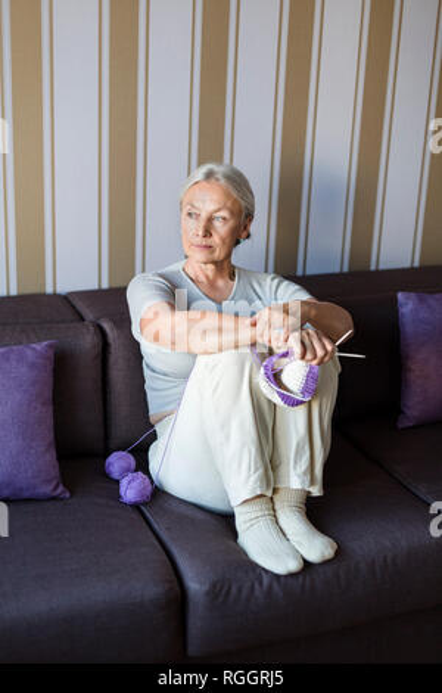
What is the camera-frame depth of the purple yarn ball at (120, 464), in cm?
232.2
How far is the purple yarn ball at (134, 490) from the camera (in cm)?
220.7
